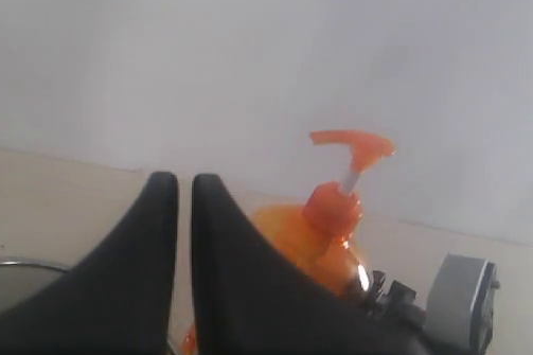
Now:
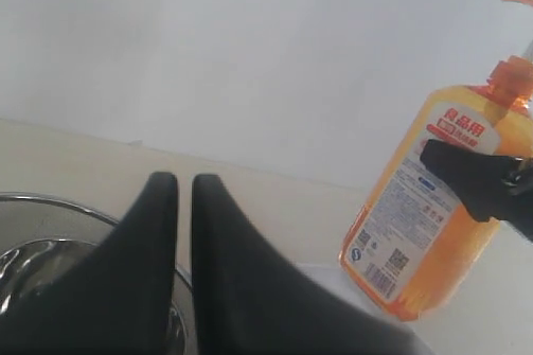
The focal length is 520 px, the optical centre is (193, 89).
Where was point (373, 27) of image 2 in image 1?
[385, 53]
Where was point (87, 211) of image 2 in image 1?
hidden
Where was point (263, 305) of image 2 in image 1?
on the gripper
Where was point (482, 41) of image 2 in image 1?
[500, 66]
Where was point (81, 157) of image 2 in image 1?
[82, 187]
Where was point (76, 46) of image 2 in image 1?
[79, 77]
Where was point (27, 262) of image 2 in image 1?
hidden
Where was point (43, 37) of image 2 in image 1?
[46, 69]
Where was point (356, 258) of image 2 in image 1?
hidden
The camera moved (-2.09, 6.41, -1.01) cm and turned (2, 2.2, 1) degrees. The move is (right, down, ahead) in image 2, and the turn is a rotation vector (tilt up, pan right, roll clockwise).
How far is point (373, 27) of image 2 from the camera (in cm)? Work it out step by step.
Match in image 1: (385, 53)
Lens distortion: small
With the camera's turn undone = (385, 53) rotated by (-2, -2.2, -1) degrees = (362, 68)
Disparity in y = 68 - 27 = 41 px
Pixels from centre = 68 - 89 = -21 px
Depth = (focal length × move down - pixels from centre × move ahead) / disparity = (520 × 6.41 - (-21) × (-1.01)) / 41 = (3333.2 - 21.21) / 41 = 3311.99 / 41 = 80.8 cm
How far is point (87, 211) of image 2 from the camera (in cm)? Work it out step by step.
Match in image 1: hidden, so can't triangulate
Estimated depth ≈ 40.7 cm
